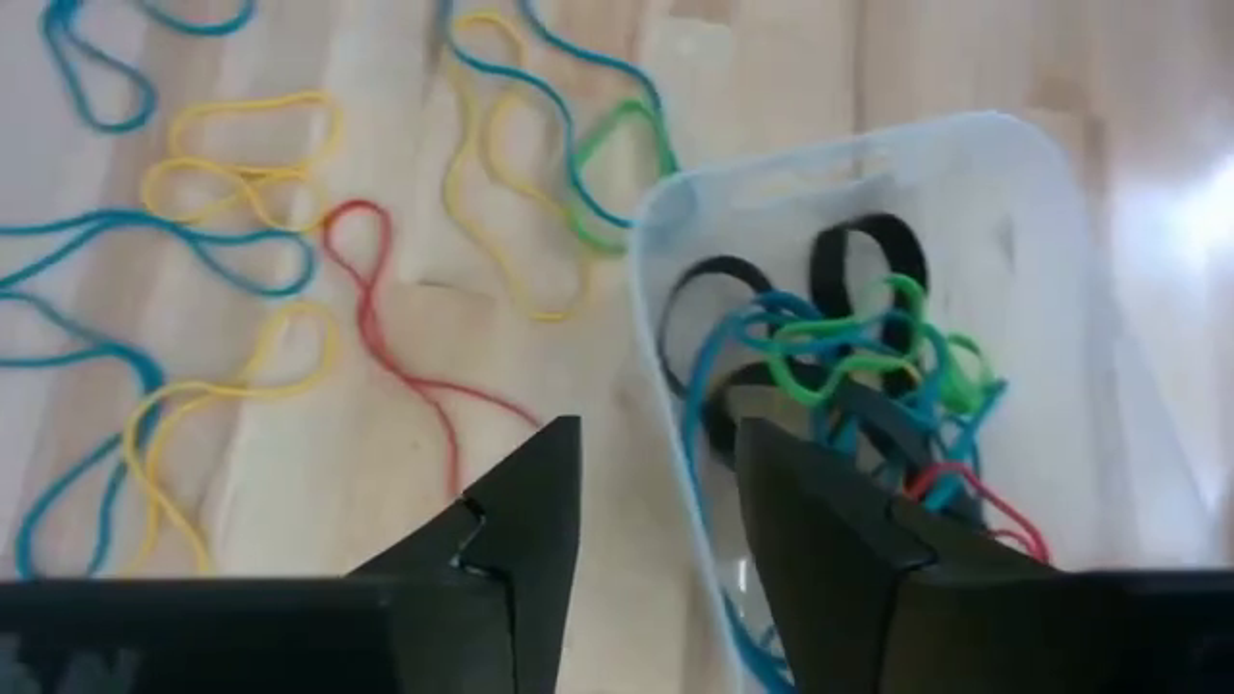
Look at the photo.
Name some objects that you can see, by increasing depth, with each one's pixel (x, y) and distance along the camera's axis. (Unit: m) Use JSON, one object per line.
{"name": "black rubber band", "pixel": [893, 434], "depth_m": 0.204}
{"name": "red rubber band", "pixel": [922, 484], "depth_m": 0.210}
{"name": "blue rubber band", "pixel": [762, 666], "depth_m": 0.221}
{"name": "blue rubber band", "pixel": [965, 446], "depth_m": 0.226}
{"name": "green rubber band", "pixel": [961, 394], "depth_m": 0.227}
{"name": "black rubber band", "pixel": [739, 268], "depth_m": 0.250}
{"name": "black rubber band", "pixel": [903, 253], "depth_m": 0.253}
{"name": "clear plastic container", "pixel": [1080, 438], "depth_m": 0.259}
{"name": "green rubber band", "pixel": [589, 145], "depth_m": 0.269}

